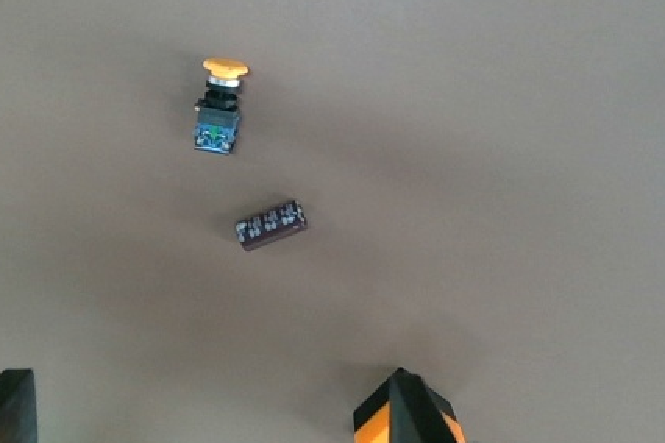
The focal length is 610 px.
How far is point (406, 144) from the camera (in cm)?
55.1
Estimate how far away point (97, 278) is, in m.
0.612
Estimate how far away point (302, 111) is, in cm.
55.0
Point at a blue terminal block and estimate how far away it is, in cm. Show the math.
Position in the image: (217, 120)
Edges: (211, 152), (226, 60)
Apparent span = sqrt((226 - 211)**2 + (152 - 60)**2) = 93 px
Actual span ~ 8.3 cm
Distance from the camera = focal length * actual span / apparent span = 610 * 8.3 / 93 = 54.4 cm
